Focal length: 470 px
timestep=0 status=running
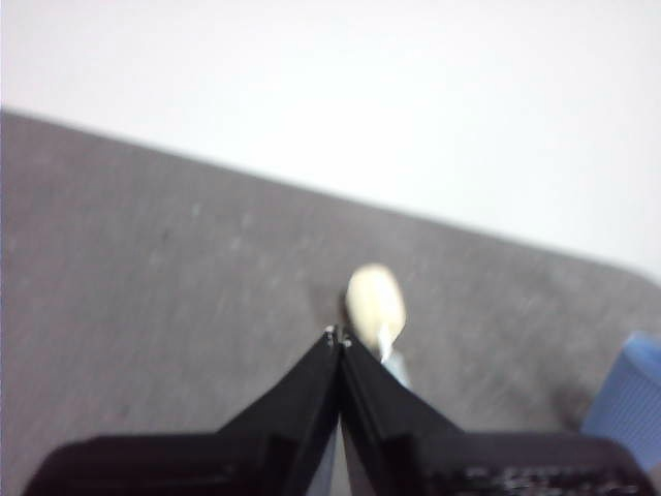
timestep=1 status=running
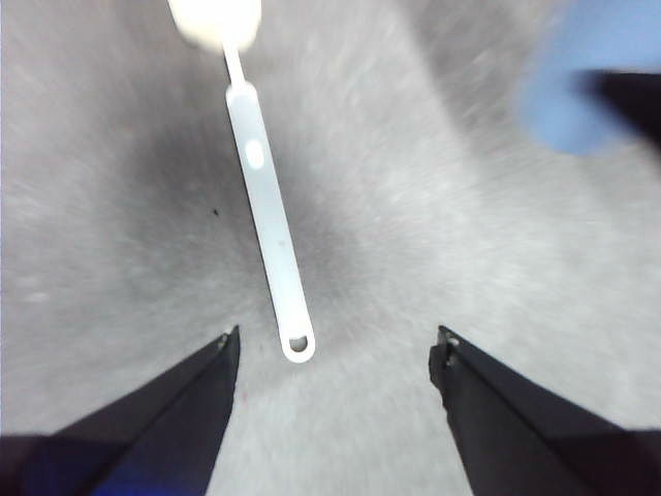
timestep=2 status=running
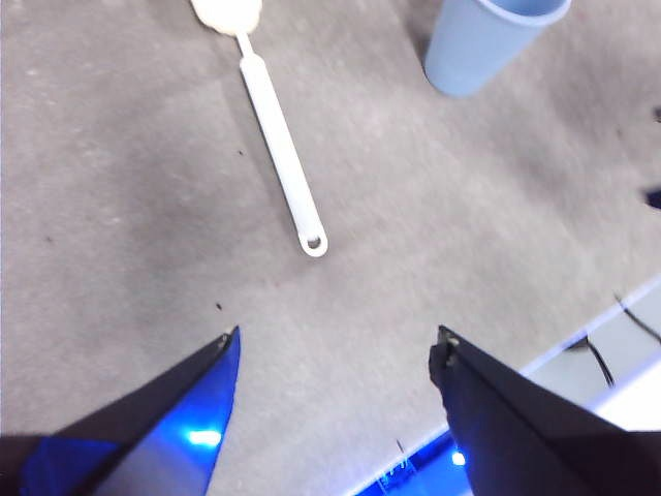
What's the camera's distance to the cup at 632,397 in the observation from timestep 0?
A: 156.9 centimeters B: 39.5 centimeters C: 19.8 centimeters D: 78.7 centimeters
B
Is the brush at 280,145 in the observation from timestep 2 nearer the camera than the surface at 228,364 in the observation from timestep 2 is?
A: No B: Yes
A
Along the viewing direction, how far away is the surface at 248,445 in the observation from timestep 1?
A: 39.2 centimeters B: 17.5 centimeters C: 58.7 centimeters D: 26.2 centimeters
D
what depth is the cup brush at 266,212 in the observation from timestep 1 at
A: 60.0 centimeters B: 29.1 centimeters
B
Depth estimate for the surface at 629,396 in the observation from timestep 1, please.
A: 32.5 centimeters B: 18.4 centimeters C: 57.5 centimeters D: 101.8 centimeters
A
